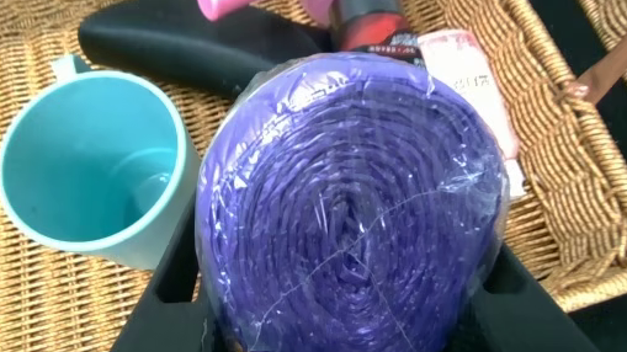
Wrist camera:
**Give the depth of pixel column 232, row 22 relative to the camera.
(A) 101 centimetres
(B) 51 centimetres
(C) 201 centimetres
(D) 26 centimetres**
D

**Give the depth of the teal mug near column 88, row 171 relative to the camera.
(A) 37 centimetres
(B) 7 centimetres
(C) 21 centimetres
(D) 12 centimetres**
C

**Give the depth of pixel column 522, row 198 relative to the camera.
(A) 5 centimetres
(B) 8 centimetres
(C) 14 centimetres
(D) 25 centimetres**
D

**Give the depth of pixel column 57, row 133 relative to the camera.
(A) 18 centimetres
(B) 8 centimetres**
A

